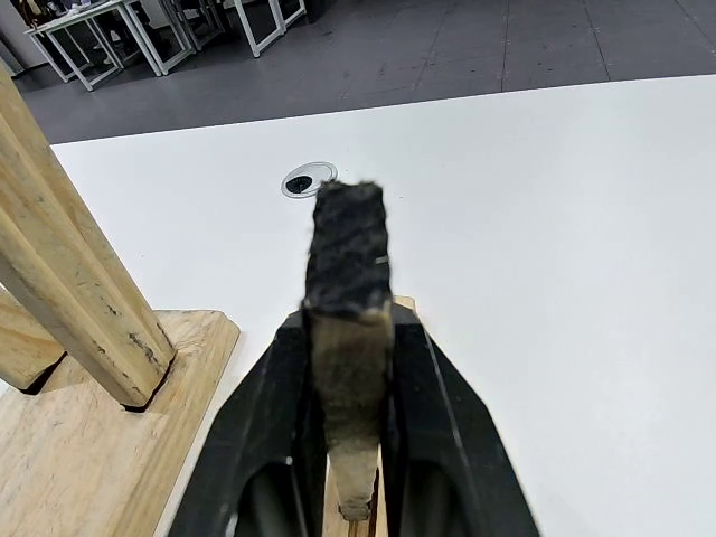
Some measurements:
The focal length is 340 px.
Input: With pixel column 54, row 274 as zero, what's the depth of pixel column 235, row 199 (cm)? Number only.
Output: 20.2
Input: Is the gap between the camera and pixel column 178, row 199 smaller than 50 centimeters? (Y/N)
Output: Y
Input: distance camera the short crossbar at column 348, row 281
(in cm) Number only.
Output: 5.9
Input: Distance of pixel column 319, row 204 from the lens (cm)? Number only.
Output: 7.2
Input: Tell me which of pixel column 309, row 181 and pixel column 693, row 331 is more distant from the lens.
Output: pixel column 309, row 181
